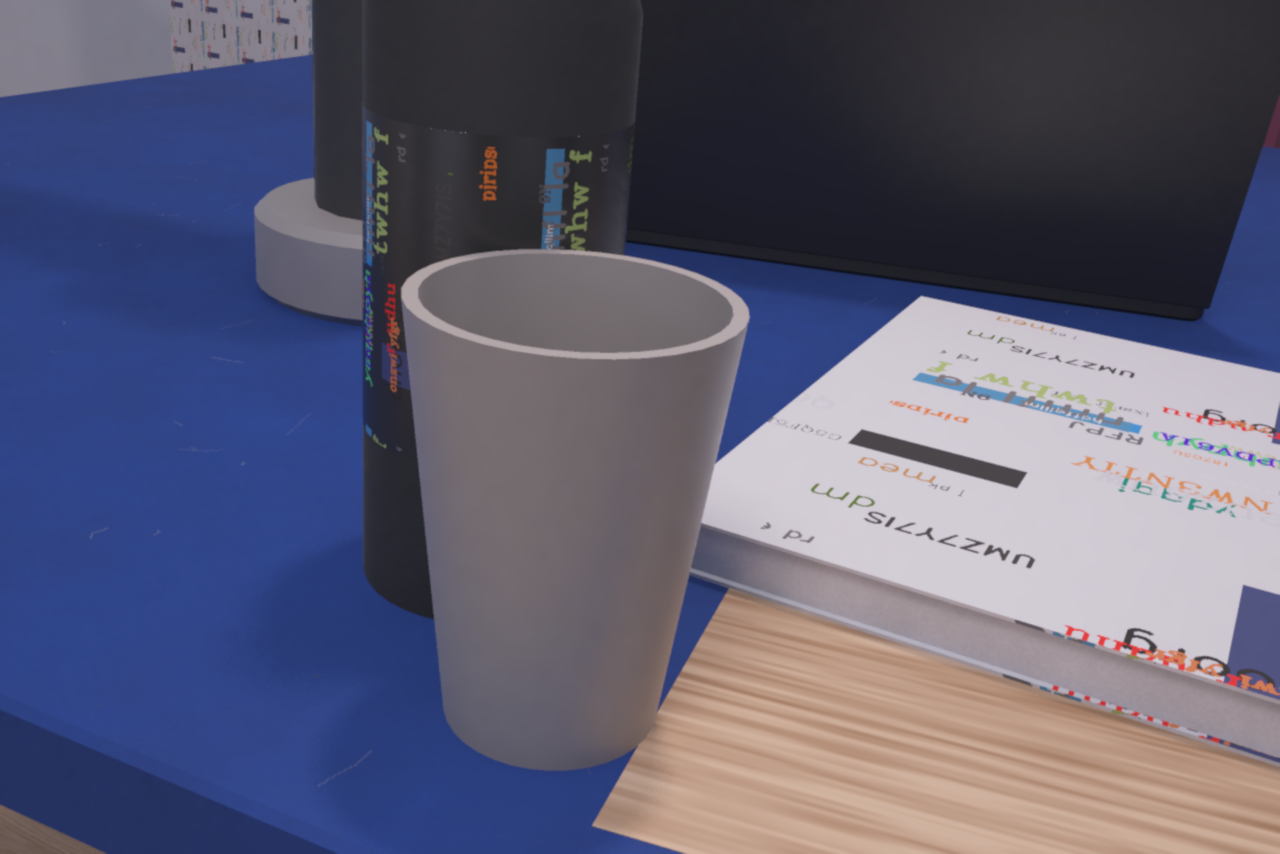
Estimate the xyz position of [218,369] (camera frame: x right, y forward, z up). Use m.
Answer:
(-0.142, 0.445, 0.019)

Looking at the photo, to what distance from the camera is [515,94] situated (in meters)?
0.264

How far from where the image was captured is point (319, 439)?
1.313ft

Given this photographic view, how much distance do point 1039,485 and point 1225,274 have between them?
0.363 m

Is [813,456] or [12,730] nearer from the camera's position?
[12,730]

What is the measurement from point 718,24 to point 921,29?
0.085m

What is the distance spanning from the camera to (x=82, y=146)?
72.5cm

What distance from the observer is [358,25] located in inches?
18.62

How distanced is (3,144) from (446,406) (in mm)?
591

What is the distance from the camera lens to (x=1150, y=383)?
460 millimetres

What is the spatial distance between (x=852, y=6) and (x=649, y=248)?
0.484 feet

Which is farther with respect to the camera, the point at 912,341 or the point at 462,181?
the point at 912,341

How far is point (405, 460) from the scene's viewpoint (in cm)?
30.0

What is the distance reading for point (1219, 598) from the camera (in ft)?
1.051

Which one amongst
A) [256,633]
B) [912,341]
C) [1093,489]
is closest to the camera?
[256,633]

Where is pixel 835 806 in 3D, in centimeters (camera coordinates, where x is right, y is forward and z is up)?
(3.9, 26.1, -7.5)

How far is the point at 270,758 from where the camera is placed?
0.261 m

